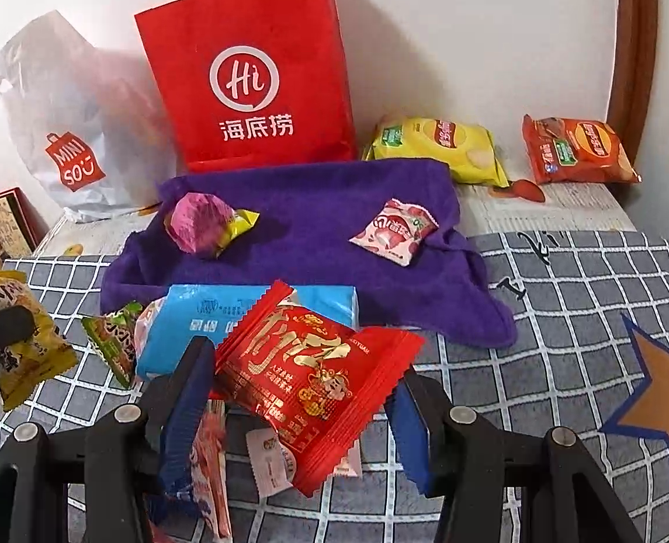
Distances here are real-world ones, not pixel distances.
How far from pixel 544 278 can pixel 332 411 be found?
30.0 cm

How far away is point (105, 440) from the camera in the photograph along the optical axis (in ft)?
0.204

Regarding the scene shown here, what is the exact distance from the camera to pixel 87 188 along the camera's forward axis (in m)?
0.423

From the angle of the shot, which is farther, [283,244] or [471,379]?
[283,244]

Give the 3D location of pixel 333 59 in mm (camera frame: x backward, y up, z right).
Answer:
(-337, 225, 4)

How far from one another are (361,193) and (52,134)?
0.428 metres

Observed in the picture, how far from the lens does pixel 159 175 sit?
44.9 centimetres

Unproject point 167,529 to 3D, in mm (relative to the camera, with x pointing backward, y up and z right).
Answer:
(-185, -186, -110)

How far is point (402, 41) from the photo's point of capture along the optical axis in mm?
417

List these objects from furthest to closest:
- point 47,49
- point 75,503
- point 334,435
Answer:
point 47,49 > point 75,503 > point 334,435

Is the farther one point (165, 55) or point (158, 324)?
point (165, 55)

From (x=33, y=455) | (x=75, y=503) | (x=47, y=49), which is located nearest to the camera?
(x=33, y=455)

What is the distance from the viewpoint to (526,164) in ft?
1.519

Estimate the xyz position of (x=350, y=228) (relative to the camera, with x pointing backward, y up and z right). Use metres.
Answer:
(-0.386, 0.047, 0.018)

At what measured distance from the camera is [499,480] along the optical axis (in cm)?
6.0

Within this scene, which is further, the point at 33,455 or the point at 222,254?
the point at 222,254

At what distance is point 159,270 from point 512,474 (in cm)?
37.2

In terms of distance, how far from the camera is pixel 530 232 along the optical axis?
1.133 ft

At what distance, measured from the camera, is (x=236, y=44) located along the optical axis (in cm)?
32.9

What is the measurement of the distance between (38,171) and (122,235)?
0.202m

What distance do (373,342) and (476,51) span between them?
1.628 feet

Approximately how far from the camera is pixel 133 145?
1.318 ft
